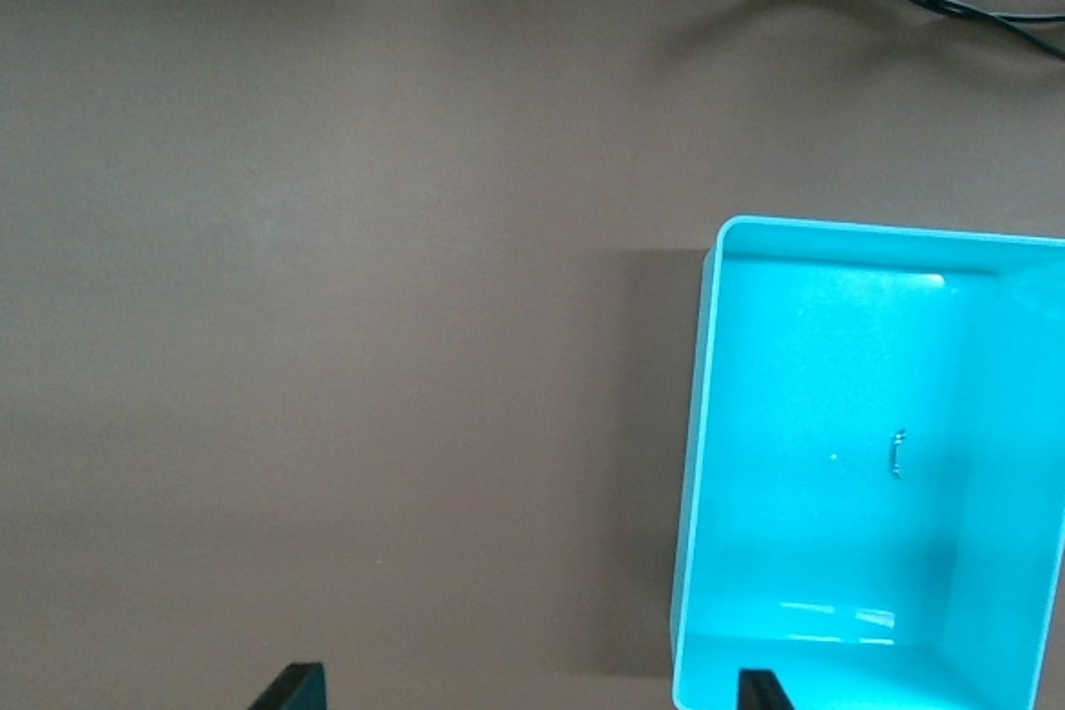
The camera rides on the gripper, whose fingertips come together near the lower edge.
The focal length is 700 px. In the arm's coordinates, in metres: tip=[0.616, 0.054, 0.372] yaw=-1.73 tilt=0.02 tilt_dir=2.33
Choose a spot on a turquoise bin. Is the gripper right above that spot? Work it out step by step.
Turquoise bin: pixel (895, 379)
Spot straight below the gripper: (571, 441)
Error right in the picture ≈ 0.244 m
Error up in the picture ≈ 0.045 m
Picture right, in the arm's axes = (cos(yaw), sin(yaw)) = (cos(-1.73), sin(-1.73)) = (-0.159, -0.987)
Picture up, in the arm's axes = (-sin(yaw), cos(yaw)) = (0.987, -0.159)
Move = error right * picture right + error up * picture up = 0.244 * (-0.159, -0.987) + 0.045 * (0.987, -0.159) = (0.006, -0.248) m
Target = tip + move = (0.616, 0.054) + (0.006, -0.248) = (0.622, -0.194) m
Distance to move = sqrt(0.006^2 + (-0.248)^2) = 0.248 m
Lined up (within 0.02 m)? 0.248 >= 0.02, so no
